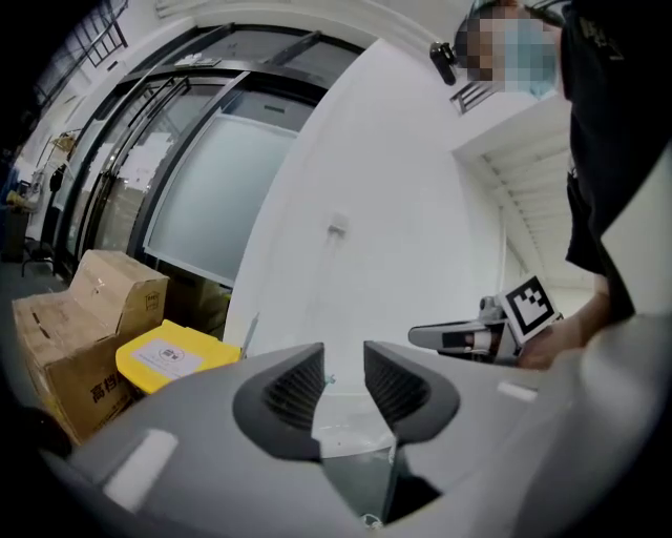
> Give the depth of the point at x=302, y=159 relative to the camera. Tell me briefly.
Depth: 68.5 centimeters.
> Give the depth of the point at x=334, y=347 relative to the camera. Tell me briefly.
Depth: 75.2 centimeters.
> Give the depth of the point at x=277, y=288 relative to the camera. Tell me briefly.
Depth: 67.3 centimeters.
